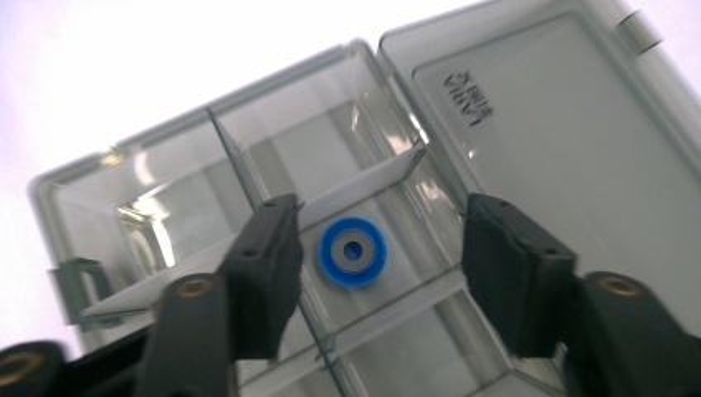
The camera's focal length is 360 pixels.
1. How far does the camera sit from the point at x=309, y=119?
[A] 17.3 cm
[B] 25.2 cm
[A] 17.3 cm
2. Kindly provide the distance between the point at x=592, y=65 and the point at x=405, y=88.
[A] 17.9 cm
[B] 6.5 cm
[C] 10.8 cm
[C] 10.8 cm
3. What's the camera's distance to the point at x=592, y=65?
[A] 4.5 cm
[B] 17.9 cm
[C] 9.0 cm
[B] 17.9 cm
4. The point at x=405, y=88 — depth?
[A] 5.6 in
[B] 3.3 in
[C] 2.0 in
[A] 5.6 in
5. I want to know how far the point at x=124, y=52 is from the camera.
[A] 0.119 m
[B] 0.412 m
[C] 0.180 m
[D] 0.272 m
[C] 0.180 m
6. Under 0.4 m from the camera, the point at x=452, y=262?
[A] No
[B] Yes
[B] Yes
